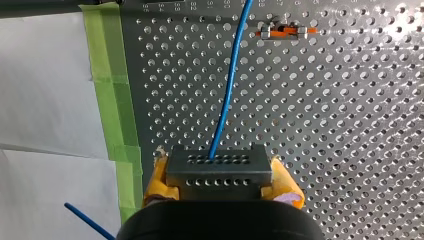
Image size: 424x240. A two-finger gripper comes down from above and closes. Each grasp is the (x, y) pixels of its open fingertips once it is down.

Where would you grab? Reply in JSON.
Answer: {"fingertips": [[280, 52], [284, 8]]}

